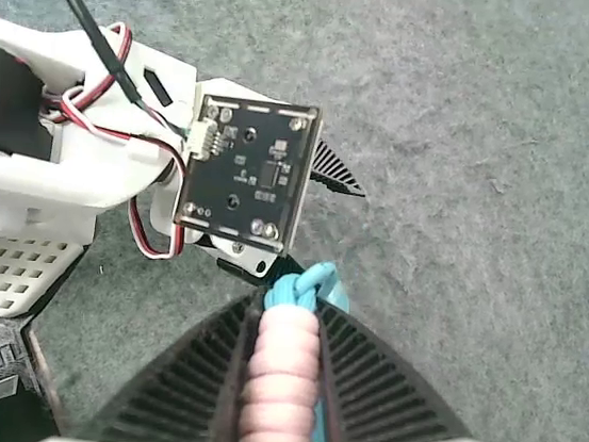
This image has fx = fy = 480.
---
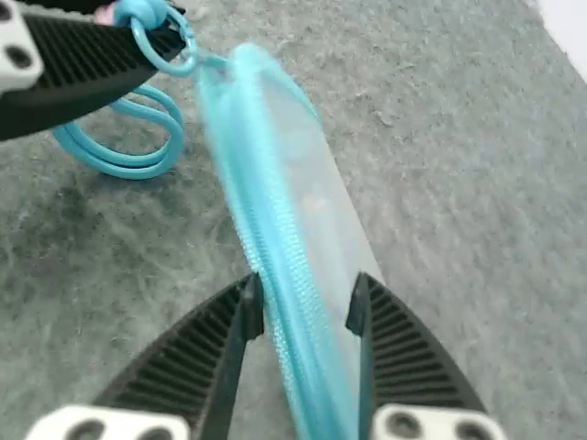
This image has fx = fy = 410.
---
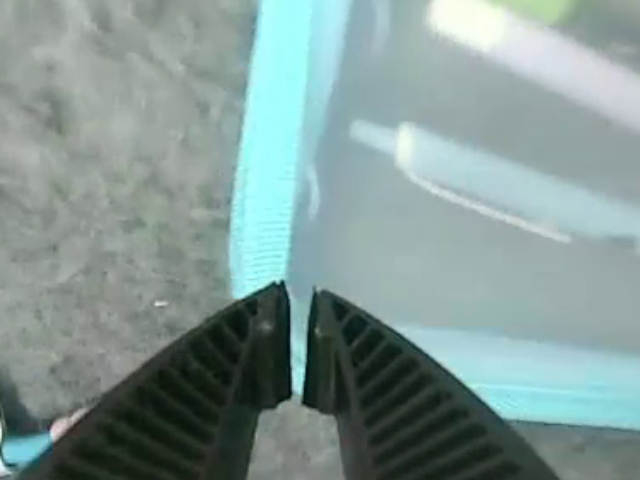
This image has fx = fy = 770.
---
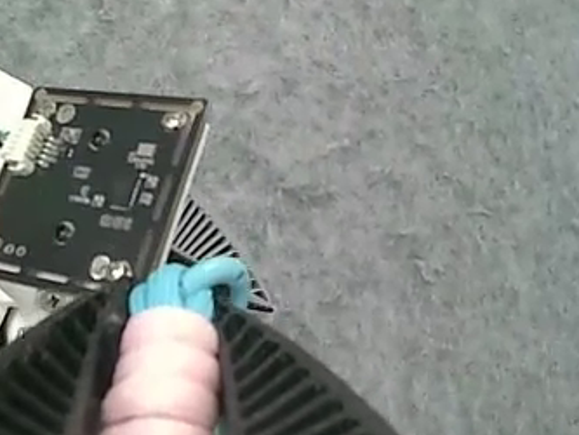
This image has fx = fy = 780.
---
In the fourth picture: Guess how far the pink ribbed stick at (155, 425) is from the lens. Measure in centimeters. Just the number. 10.7
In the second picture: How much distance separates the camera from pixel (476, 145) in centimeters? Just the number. 31.8
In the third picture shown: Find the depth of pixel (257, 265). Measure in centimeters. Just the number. 19.1
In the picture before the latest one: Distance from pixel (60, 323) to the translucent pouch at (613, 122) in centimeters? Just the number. 14.7
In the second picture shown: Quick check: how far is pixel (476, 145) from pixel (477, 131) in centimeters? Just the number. 1.3
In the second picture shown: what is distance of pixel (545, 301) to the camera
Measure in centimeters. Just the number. 29.7
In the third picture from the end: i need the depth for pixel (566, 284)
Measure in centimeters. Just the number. 31.1
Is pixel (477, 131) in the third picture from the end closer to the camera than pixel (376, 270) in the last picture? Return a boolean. true
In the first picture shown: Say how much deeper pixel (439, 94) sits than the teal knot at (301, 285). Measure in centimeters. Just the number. 25.8
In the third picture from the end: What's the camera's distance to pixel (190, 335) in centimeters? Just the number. 9.7
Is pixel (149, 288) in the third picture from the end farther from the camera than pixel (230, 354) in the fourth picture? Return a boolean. true
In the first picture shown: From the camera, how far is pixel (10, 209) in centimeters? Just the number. 16.9
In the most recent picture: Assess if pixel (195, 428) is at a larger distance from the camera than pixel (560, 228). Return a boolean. false
